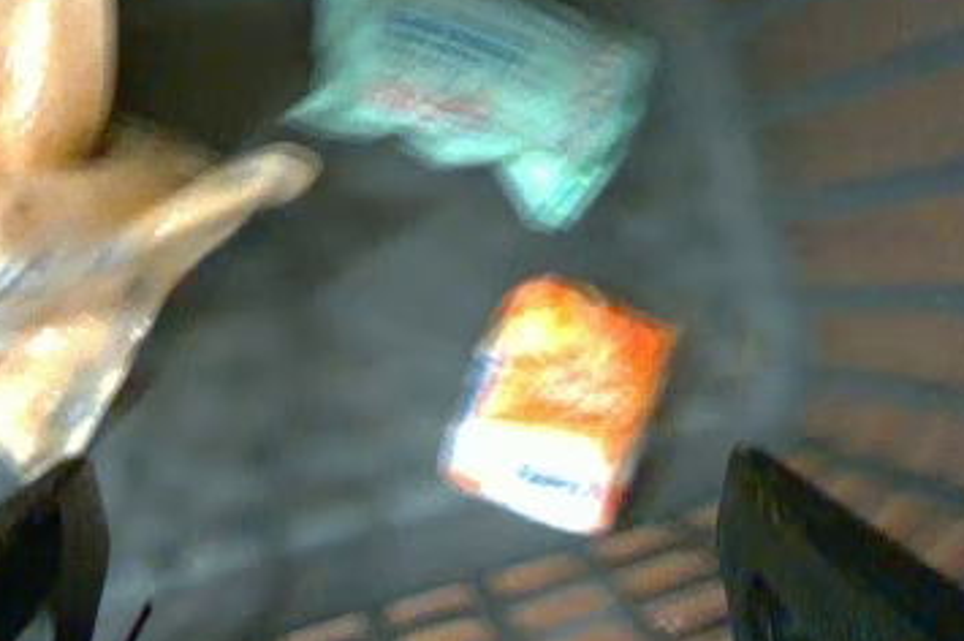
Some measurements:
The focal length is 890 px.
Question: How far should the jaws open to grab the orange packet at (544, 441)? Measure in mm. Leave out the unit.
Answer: 62

